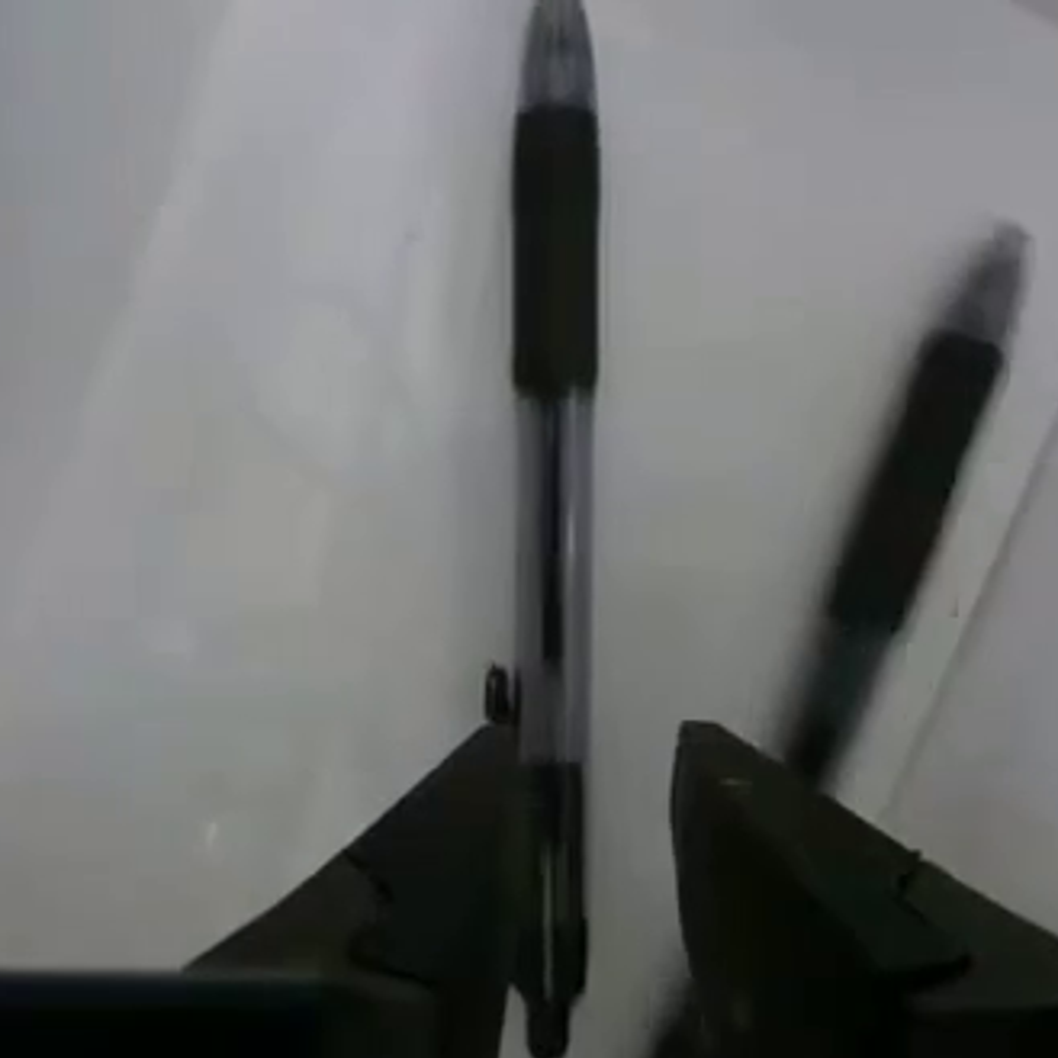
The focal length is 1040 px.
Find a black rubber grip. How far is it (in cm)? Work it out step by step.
Position in the image: (554, 178)
Edges: (556, 110), (556, 393)
Apparent size = 393 - 110 = 283 px
Physical size ≈ 3.6 cm
Depth = focal length × physical size / apparent size = 1040 × 3.6 / 283 = 13.2 cm
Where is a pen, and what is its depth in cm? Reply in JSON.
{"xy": [898, 519], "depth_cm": 14.3}
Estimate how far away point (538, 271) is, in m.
0.14
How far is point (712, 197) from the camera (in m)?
0.14
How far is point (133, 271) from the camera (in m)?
0.14
